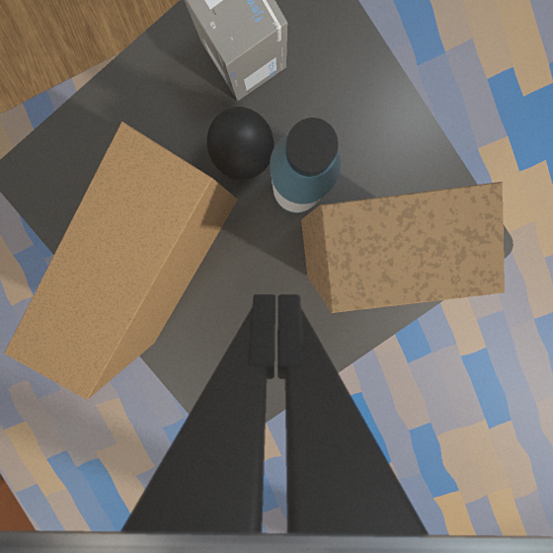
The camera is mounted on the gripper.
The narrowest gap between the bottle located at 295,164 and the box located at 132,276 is 41 mm.
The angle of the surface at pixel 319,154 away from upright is 90°.
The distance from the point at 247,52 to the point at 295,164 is 157 mm.
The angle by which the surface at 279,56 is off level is 90°.
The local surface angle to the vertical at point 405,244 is 90°.
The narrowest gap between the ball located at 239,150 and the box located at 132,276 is 13 mm.
